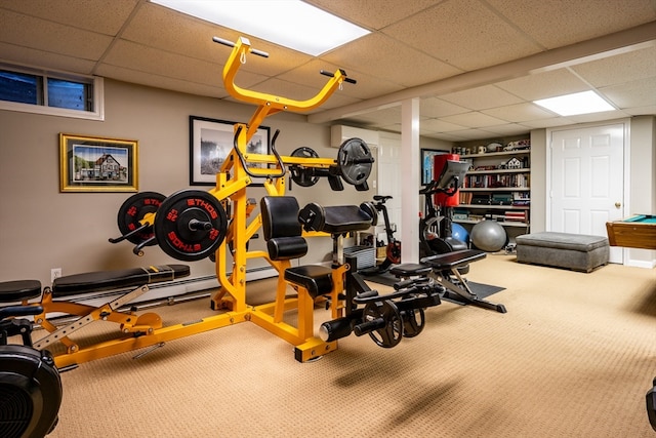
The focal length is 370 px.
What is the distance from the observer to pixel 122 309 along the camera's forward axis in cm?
348

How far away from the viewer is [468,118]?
5.25 meters

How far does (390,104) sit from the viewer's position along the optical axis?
4.07 m

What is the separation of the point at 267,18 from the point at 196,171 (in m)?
2.13

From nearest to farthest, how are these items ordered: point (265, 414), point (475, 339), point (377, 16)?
1. point (265, 414)
2. point (377, 16)
3. point (475, 339)

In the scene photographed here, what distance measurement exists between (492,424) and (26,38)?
366 cm

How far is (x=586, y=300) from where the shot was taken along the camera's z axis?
3654 millimetres

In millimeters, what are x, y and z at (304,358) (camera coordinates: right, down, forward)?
(-146, 884, 2330)

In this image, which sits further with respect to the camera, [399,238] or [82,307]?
[399,238]

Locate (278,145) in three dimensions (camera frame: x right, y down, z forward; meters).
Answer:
(-0.64, -0.94, 4.70)

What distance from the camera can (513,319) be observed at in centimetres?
313

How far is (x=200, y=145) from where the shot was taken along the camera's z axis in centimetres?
404

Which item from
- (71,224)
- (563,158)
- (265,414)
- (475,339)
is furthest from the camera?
(563,158)

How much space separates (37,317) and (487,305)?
11.2ft

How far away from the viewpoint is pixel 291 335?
2.58 metres

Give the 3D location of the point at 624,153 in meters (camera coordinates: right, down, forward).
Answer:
(4.31, -0.95, 5.34)

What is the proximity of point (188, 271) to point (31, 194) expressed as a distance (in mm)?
1648

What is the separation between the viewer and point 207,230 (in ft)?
7.96

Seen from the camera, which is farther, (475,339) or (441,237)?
(441,237)

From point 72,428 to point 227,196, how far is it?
166 cm

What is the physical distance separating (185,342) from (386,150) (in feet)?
14.4

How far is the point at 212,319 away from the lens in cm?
288

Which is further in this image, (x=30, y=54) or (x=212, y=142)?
(x=212, y=142)
